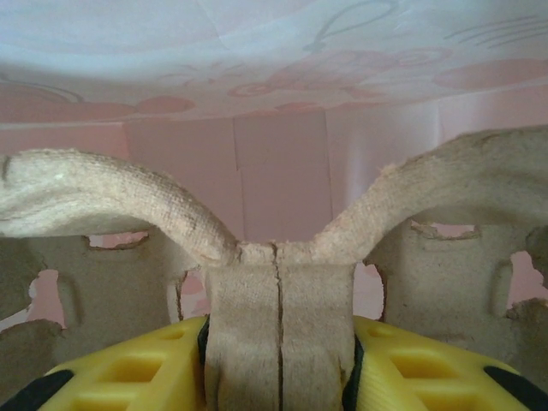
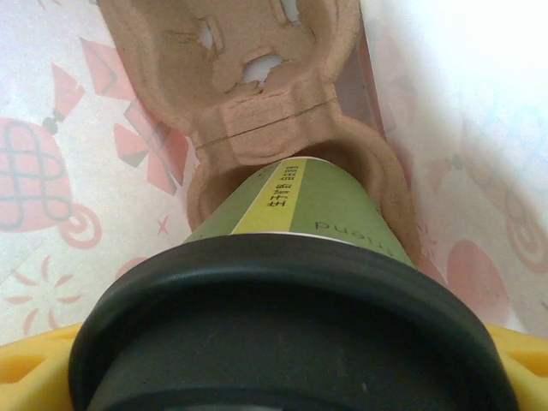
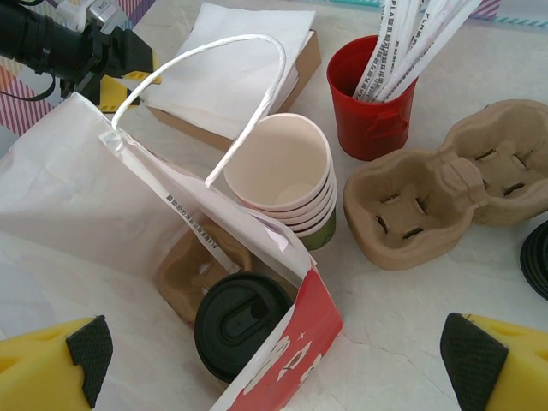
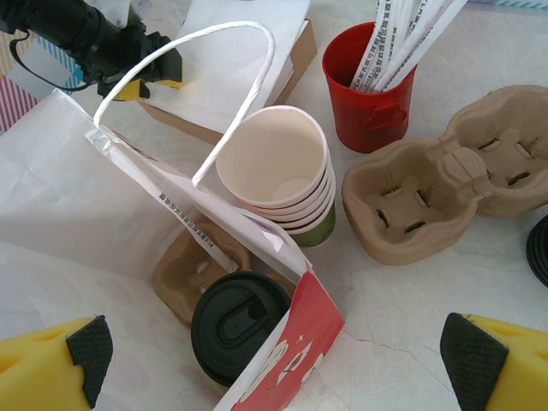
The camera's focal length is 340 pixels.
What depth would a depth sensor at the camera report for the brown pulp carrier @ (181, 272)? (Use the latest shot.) Approximately 410 millimetres.
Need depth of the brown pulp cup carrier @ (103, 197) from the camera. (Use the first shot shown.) 63 millimetres, roughly.
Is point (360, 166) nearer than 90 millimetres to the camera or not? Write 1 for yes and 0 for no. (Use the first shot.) 0
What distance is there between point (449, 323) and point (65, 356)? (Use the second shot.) About 76 millimetres, straight-line.
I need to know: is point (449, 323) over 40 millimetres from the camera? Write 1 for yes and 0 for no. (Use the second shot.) 1
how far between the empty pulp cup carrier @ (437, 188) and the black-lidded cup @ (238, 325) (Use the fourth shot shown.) It comes to 221 millimetres.
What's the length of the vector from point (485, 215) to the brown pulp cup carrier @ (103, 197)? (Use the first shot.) It comes to 76 millimetres.
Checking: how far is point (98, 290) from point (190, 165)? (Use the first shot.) Estimated: 145 millimetres.
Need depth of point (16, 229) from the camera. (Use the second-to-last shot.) 249 millimetres from the camera.
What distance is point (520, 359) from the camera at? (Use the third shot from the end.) I'd say 68 millimetres.
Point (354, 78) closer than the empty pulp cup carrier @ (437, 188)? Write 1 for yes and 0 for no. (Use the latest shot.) 0
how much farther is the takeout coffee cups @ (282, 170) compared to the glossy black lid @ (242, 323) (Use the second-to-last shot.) Depth difference is 78 millimetres.
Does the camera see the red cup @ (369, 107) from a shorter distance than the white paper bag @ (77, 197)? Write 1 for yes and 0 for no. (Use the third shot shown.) 0
